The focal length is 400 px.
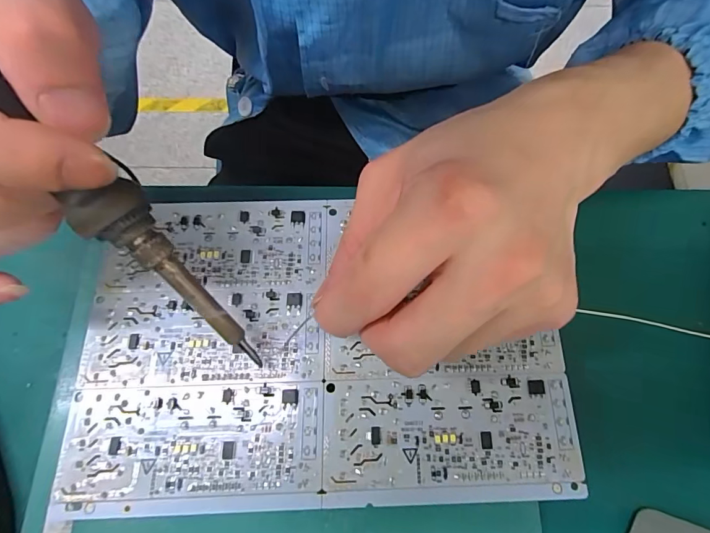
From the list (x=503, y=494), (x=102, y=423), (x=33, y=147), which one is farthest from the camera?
(x=102, y=423)

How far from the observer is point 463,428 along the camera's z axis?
163 millimetres

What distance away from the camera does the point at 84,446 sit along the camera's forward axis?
17.1 centimetres

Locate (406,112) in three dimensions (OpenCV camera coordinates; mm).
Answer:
(51, -149, 385)

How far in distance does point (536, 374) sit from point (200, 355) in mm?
147

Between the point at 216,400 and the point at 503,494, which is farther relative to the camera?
the point at 216,400

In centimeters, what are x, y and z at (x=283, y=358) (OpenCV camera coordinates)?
(-3.1, 4.1, 17.9)

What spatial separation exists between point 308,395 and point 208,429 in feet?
0.140

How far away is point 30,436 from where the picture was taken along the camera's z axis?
195mm

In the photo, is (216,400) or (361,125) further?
(361,125)

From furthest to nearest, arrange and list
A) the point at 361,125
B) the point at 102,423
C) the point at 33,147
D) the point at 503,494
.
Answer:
the point at 361,125 → the point at 102,423 → the point at 503,494 → the point at 33,147

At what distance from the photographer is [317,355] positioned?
0.585 ft

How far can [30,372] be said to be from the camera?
209 millimetres

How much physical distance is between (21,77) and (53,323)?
141 mm

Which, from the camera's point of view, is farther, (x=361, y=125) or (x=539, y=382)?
(x=361, y=125)

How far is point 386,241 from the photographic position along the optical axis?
0.120 metres

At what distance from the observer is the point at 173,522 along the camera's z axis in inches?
6.79

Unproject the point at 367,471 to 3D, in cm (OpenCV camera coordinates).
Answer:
(0.6, 8.3, 16.1)

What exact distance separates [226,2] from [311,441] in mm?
353

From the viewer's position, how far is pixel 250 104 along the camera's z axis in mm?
434

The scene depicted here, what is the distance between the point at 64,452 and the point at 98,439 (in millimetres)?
13

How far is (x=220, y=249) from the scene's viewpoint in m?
0.199

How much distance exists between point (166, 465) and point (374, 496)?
0.085 meters
